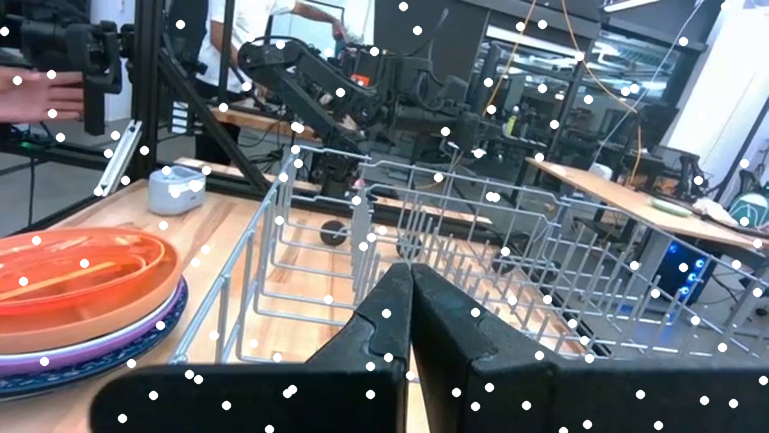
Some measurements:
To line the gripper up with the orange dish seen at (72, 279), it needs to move 28 centimeters left.
